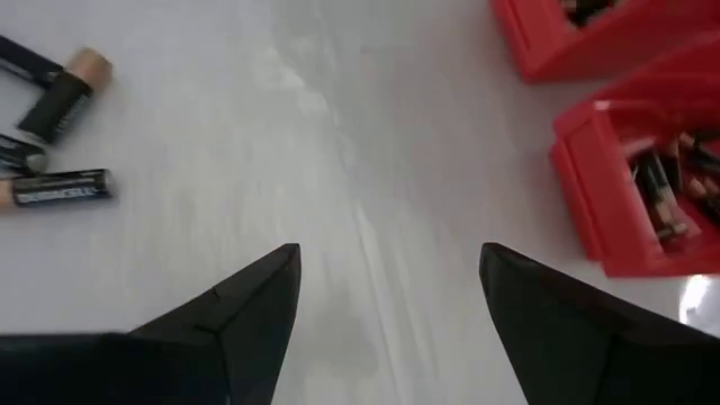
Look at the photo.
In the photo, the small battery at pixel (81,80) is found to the left of the gripper.
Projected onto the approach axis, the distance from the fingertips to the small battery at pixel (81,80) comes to 82 millimetres.
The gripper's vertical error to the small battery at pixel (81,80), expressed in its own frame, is 49 millimetres up.
